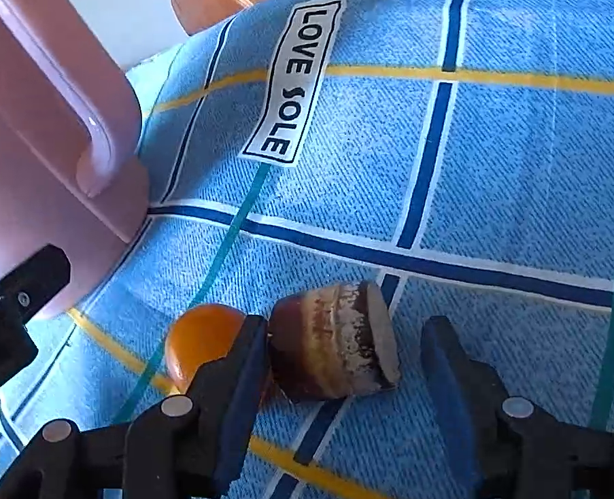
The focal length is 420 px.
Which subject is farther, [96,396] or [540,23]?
[96,396]

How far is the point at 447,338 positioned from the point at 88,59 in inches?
6.70

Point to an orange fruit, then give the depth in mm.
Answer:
[200, 340], 126 mm

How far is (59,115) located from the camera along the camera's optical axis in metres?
0.189

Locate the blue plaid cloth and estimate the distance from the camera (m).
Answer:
[541,170], 0.130 m

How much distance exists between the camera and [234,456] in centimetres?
7.4

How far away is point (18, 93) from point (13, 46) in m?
0.028

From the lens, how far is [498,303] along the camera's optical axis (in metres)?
0.121

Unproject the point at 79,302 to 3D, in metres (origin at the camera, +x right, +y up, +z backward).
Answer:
(-0.137, -0.034, -0.225)

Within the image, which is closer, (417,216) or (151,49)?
(417,216)

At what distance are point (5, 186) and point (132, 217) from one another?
3.20 inches

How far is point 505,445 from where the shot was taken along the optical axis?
0.207 feet

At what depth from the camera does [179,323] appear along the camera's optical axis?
0.133 meters

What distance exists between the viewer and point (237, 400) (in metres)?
0.084

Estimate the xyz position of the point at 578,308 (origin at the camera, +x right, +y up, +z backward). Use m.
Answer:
(0.083, -0.020, -0.108)

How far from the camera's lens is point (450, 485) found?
0.096 meters

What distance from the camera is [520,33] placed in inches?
5.46

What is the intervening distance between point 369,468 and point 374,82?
0.152 m

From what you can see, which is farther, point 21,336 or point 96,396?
point 96,396
